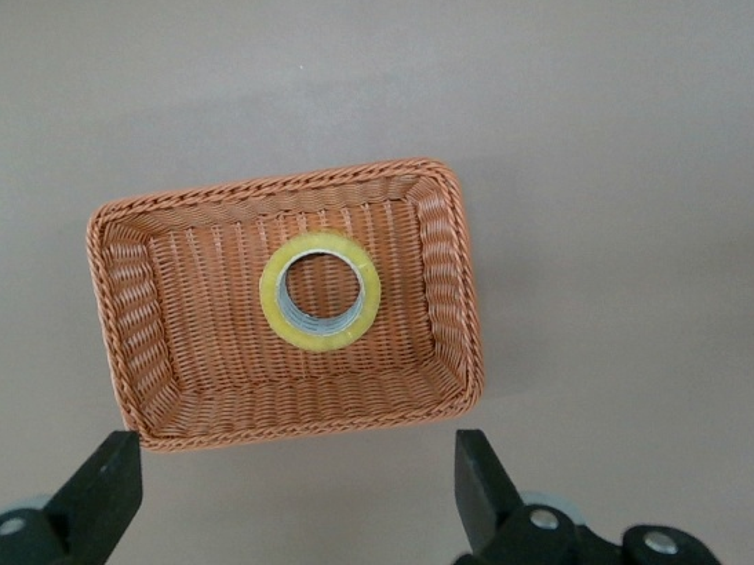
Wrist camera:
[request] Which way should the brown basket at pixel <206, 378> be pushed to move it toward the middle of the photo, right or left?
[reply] Right.
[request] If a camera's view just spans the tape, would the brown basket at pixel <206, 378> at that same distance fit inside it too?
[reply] No.
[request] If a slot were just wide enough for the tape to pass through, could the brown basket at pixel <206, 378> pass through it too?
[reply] No.
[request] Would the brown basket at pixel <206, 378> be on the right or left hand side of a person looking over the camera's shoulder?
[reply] Left.
